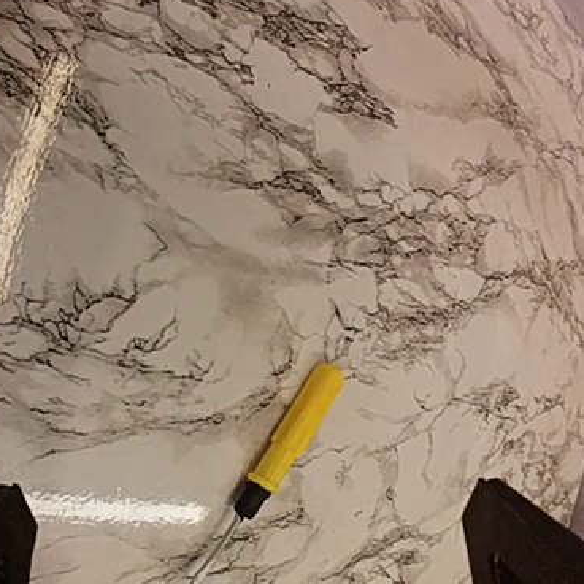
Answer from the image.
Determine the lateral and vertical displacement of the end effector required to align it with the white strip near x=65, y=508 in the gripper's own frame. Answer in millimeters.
left: 85, down: 117

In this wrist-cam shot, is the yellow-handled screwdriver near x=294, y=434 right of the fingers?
yes

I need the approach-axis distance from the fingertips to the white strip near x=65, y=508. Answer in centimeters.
8.8

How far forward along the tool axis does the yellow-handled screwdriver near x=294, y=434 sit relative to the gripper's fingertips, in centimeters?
15.1

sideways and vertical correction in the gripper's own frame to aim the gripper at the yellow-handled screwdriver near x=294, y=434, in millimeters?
right: 26, down: 123

